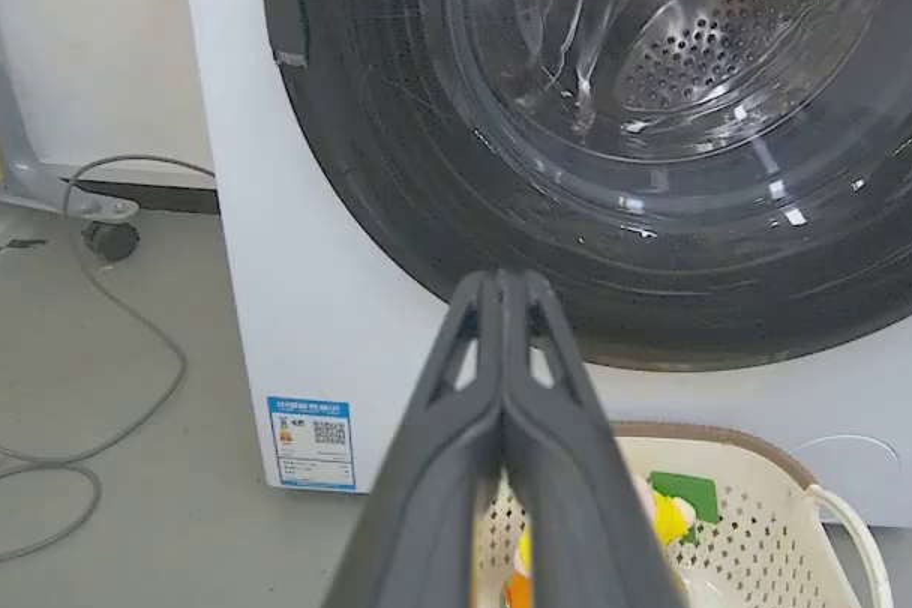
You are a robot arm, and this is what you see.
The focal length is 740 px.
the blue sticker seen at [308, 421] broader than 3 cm yep
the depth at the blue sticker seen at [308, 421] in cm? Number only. 62.9
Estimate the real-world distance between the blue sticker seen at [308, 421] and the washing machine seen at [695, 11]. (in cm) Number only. 44.8
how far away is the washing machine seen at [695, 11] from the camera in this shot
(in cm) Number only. 48.7
